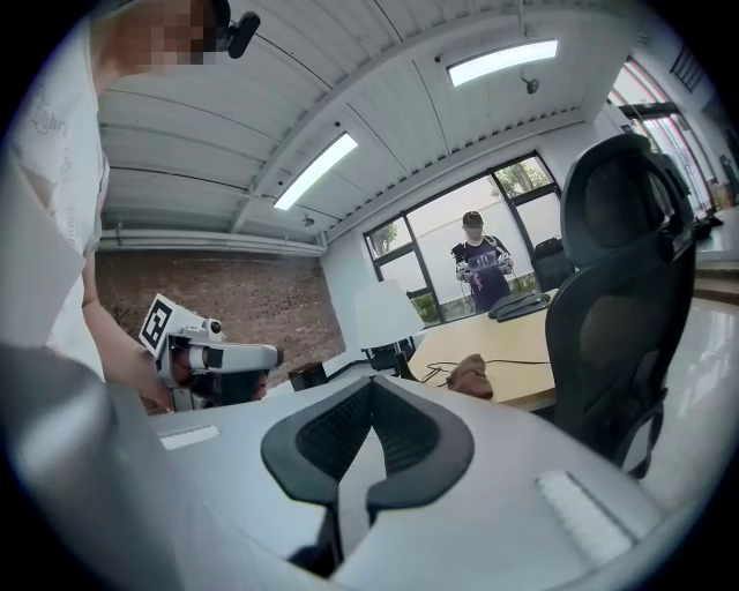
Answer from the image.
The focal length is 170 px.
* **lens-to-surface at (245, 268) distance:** 2.43 meters
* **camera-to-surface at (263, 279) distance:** 2.65 meters
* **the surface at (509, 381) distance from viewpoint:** 0.36 meters
